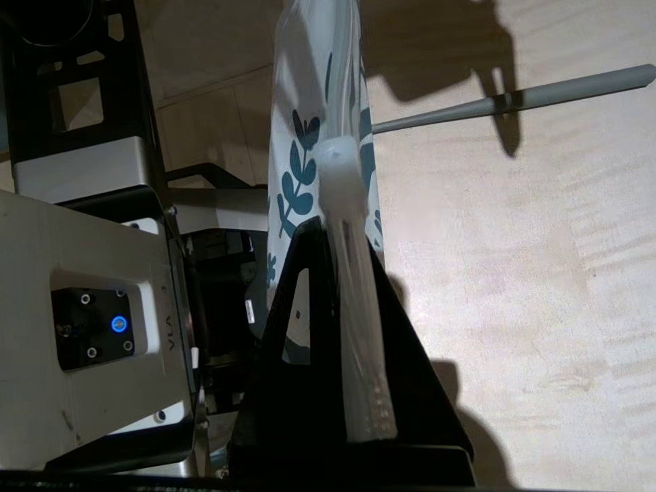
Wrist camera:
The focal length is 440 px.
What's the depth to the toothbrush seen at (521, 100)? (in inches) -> 10.1 inches
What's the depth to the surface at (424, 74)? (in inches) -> 10.5 inches
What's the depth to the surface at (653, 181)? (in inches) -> 9.8 inches
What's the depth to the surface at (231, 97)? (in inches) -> 43.1 inches
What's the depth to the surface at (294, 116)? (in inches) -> 5.1 inches
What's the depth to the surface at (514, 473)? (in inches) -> 9.3 inches
